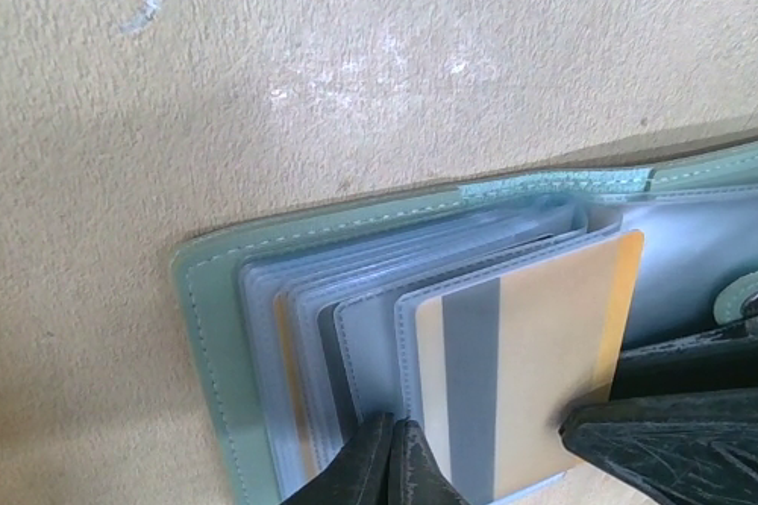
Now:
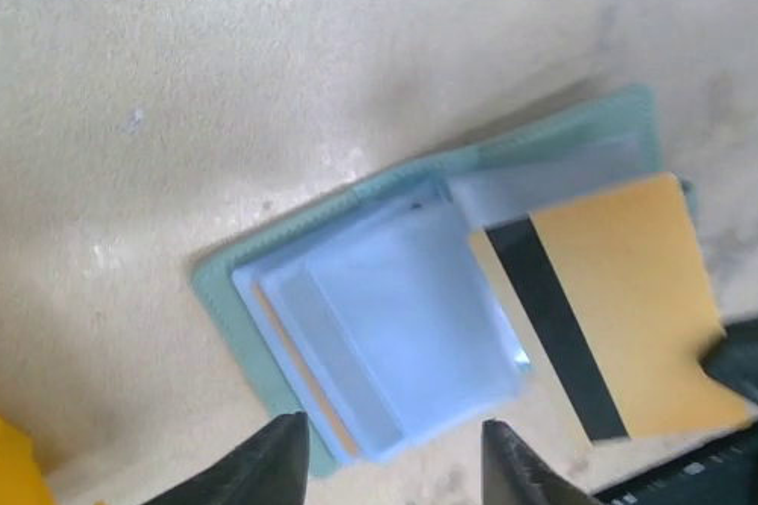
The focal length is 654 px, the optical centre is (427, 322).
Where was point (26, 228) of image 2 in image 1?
out of view
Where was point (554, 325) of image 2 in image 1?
moved
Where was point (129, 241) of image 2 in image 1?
[113, 224]
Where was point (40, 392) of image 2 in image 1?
out of view
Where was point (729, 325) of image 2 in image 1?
moved
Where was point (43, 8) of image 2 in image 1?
out of view
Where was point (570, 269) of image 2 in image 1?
moved
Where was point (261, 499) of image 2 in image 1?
on the gripper
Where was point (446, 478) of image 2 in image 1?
out of view
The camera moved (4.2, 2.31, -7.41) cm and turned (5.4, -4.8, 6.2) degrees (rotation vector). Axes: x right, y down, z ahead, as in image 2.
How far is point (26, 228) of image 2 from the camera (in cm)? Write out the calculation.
Match in image 1: out of view, so can't triangulate
Depth: about 17.8 cm
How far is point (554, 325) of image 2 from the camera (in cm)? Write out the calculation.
Match in image 1: it moved, so can't triangulate
Depth: about 18.2 cm
